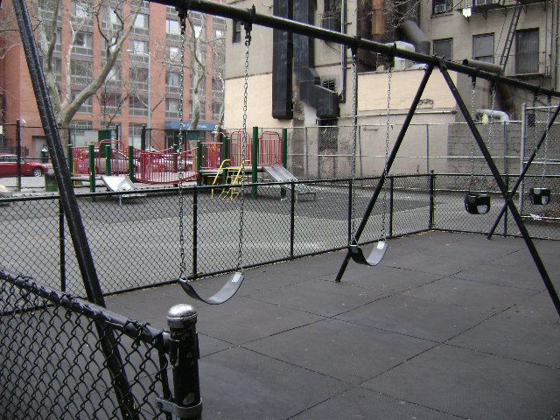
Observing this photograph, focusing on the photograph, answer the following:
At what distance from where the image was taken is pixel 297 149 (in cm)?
2677

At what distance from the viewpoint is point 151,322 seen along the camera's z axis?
18.3ft

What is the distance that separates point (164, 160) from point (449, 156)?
10768 millimetres

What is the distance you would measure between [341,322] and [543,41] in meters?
23.9

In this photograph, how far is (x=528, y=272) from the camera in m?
7.97

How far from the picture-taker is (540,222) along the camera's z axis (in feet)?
43.8

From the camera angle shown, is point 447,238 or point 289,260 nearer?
point 289,260

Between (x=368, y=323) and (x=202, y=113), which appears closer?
(x=368, y=323)

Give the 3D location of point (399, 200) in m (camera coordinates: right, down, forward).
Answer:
(3.66, -0.28, 17.95)

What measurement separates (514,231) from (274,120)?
19.3m

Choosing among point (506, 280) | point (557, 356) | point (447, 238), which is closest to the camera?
point (557, 356)

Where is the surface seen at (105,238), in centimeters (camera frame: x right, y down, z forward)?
(-329, 54, 1104)

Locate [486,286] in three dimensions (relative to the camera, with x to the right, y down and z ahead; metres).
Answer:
(2.53, 0.94, 7.20)

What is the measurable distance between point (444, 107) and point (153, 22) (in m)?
39.4

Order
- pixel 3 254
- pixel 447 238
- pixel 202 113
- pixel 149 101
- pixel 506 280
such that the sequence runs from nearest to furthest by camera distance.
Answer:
pixel 506 280
pixel 3 254
pixel 447 238
pixel 149 101
pixel 202 113

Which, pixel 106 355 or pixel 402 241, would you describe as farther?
pixel 402 241

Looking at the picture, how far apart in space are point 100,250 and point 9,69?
45.3 metres

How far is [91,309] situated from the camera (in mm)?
2014

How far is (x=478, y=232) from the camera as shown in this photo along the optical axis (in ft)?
37.5

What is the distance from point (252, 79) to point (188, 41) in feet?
34.2

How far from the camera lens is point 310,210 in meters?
16.0

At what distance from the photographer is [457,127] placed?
2247 cm

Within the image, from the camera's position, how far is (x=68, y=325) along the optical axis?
5305 millimetres
